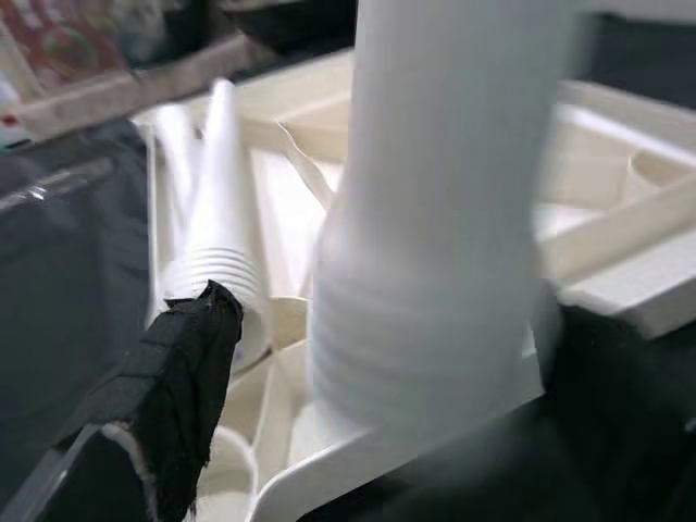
> What is the depth value of the spot at (52, 74) in inches?
36.1 inches
> What is the depth value of the spot at (538, 70) in inches?
2.5 inches
> What is the depth value of the spot at (54, 310) in inches?
12.4 inches
> What is the depth value of the spot at (520, 23) in inches?
2.4 inches
> What is the depth value of the spot at (141, 63) in inches?
37.2 inches
> What is the depth value of the spot at (381, 430) in inches?
3.5 inches
> what depth is the spot at (145, 82) at
I need it in inches.
37.9 inches
